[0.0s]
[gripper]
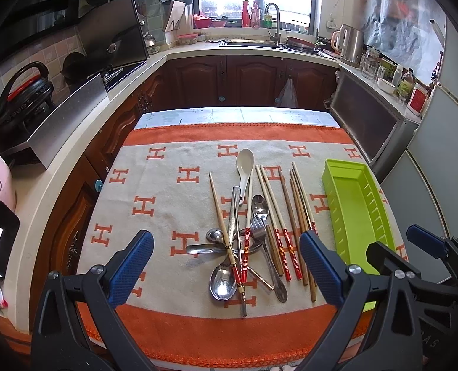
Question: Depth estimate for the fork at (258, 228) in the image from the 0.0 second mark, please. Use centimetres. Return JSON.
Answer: {"value_cm": 28.2}

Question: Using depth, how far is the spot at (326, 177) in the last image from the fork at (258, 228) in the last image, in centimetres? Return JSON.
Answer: {"value_cm": 18.0}

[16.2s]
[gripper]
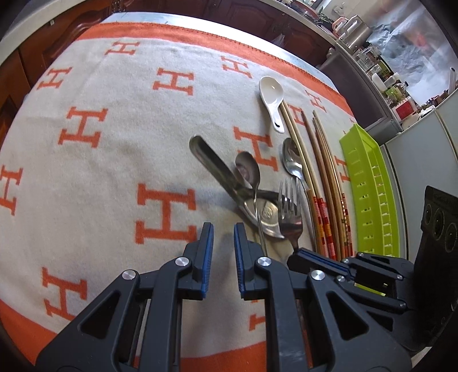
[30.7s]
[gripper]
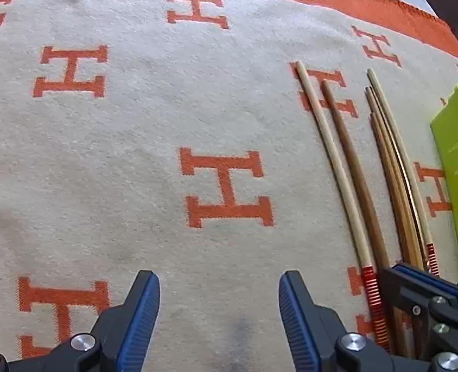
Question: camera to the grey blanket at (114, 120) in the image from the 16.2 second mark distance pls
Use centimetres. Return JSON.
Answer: {"value_cm": 13.0}

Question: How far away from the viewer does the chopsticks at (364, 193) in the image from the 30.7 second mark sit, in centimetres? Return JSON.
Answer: {"value_cm": 20.0}

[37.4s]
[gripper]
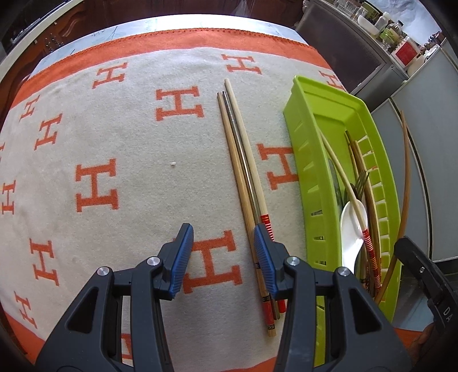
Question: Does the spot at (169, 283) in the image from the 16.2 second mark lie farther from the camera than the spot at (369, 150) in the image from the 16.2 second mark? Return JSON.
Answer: {"value": false}

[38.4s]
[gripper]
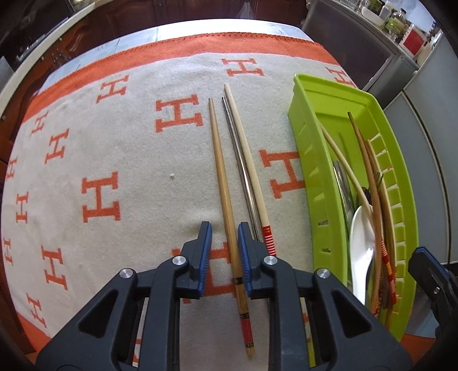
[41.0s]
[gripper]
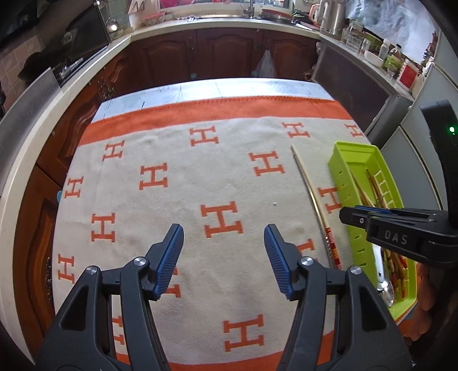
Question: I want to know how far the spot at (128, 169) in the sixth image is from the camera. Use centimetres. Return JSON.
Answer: {"value_cm": 25.7}

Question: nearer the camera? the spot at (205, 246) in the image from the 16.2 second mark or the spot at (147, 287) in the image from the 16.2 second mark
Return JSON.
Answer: {"value": "spot at (147, 287) in the image from the 16.2 second mark"}

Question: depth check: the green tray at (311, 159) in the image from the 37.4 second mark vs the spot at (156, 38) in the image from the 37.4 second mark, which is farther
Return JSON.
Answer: {"value": "spot at (156, 38) in the image from the 37.4 second mark"}

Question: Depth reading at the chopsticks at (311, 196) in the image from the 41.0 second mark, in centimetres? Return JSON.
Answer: {"value_cm": 23.2}

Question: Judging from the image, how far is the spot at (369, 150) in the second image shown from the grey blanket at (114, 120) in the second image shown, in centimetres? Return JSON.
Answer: {"value_cm": 44.2}

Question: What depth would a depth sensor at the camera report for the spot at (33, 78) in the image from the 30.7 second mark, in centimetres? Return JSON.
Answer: {"value_cm": 17.3}

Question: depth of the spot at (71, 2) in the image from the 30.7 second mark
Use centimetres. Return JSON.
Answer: {"value_cm": 20.5}

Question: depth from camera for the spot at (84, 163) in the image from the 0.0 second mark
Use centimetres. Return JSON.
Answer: {"value_cm": 36.6}

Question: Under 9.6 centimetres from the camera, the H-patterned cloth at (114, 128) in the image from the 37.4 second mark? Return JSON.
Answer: {"value": false}

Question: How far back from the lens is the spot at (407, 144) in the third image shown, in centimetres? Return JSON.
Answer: {"value_cm": 23.4}

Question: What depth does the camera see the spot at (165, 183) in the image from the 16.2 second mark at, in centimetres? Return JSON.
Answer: {"value_cm": 13.0}

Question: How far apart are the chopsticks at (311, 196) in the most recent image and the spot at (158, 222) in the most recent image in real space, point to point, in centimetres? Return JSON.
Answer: {"value_cm": 21.6}

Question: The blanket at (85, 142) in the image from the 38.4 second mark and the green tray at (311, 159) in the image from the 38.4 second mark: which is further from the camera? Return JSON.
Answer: {"value": "blanket"}

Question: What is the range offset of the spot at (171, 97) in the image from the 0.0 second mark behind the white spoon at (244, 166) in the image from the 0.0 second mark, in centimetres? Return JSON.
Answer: {"value_cm": 64.7}

